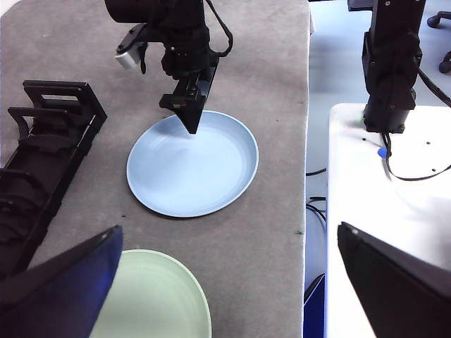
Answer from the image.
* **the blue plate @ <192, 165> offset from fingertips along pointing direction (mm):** 359
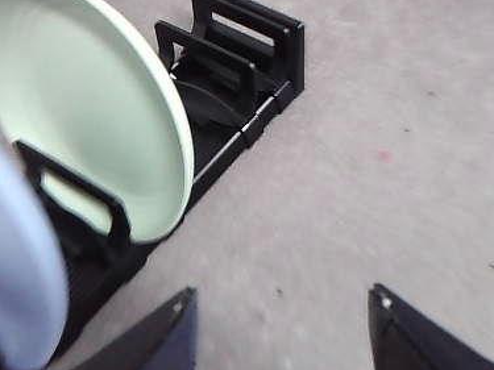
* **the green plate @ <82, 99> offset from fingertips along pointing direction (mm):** 323
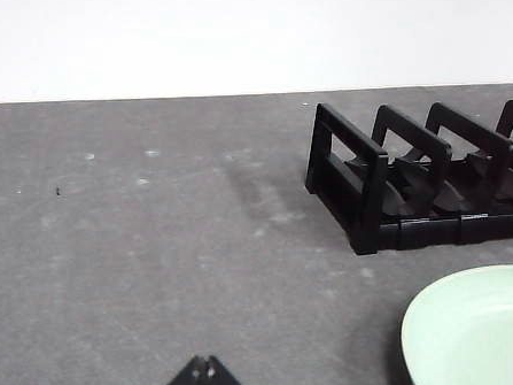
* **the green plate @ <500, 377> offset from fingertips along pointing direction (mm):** 129
